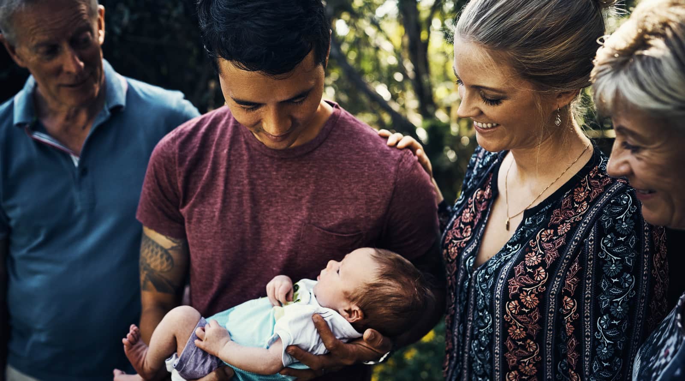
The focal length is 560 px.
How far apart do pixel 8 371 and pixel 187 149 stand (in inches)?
65.1

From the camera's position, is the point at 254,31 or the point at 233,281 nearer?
the point at 254,31

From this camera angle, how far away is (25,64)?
2658mm

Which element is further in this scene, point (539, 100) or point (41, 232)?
point (41, 232)

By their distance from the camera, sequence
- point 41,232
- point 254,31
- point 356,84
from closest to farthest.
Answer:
point 254,31 < point 41,232 < point 356,84

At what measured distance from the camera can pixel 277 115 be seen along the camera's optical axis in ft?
6.57

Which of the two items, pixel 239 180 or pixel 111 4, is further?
pixel 111 4

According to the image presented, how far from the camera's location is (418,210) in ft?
7.33

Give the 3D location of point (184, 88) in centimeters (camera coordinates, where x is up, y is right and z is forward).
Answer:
(71, -110, 393)

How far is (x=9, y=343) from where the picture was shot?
9.43ft

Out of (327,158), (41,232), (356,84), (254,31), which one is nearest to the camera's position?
(254,31)

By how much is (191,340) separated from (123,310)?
72 cm

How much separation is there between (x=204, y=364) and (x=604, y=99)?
166 cm

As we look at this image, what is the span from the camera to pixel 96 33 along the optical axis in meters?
2.71

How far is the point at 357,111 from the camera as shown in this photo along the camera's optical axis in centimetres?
540

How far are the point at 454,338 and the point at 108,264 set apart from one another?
1.61 m

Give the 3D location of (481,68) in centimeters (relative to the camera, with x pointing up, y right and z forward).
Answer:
(42, 48, 194)

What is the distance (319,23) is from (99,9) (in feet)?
4.77

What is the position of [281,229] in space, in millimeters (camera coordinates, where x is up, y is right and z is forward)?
(-154, -239, 2223)

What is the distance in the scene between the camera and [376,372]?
4.46 metres

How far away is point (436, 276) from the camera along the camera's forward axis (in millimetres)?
2469

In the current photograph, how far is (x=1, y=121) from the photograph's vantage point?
2719 mm

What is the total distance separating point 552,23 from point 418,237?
942 mm
